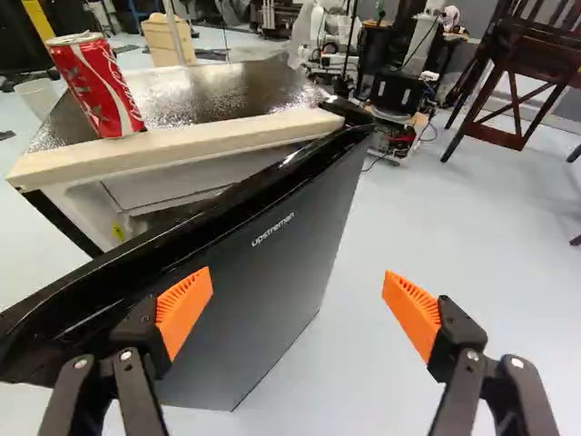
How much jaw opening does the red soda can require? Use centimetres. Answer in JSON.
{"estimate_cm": 5.7}

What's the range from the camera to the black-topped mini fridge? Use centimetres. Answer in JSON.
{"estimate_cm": 41.0}

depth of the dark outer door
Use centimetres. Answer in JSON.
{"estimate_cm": 32.9}

